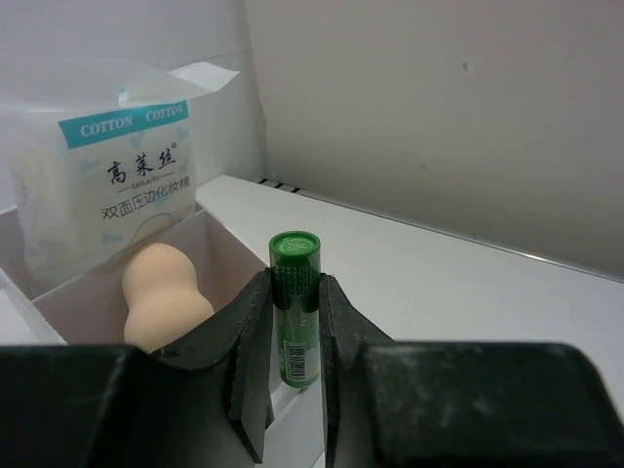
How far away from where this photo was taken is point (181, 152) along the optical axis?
182mm

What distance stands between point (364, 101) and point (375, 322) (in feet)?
0.930

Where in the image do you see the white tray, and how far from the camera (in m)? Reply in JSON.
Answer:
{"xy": [229, 244], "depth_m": 0.216}

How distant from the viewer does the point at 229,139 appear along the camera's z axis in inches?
20.95

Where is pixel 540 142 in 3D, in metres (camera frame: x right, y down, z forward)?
(0.223, -0.091, 0.375)

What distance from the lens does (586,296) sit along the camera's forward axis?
0.992 ft

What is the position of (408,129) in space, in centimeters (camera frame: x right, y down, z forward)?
(10.8, -12.3, 44.6)

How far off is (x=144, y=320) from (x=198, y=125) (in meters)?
0.374

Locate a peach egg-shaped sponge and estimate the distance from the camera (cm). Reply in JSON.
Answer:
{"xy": [162, 297], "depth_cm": 16.7}

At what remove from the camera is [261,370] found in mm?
100

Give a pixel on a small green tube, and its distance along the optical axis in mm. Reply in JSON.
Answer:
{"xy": [294, 307], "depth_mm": 140}

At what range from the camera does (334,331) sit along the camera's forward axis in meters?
0.089

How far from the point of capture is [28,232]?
0.165 m

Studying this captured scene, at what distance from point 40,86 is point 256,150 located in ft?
1.502

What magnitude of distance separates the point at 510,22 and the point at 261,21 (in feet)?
0.962

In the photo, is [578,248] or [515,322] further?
[578,248]

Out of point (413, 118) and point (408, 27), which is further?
point (413, 118)

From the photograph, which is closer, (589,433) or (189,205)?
(589,433)

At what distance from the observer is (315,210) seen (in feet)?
1.454

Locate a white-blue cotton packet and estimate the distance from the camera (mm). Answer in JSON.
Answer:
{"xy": [107, 190], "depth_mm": 156}

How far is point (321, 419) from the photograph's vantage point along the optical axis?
19.0 centimetres
